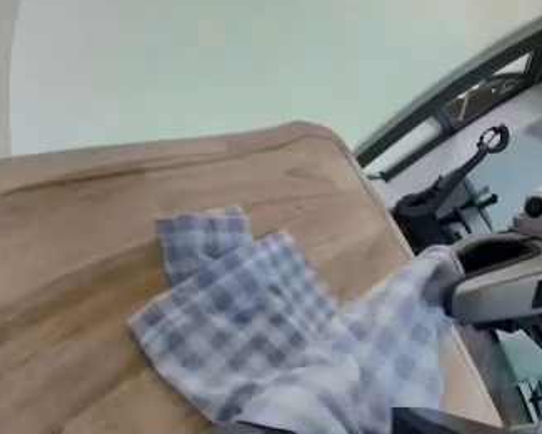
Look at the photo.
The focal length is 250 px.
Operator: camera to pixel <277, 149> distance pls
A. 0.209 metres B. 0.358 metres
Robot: B
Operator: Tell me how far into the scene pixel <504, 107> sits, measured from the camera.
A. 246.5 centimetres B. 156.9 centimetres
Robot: B
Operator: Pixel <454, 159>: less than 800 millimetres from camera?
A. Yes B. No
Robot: B
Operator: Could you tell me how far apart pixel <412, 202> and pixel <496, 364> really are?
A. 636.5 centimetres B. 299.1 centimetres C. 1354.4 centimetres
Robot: B
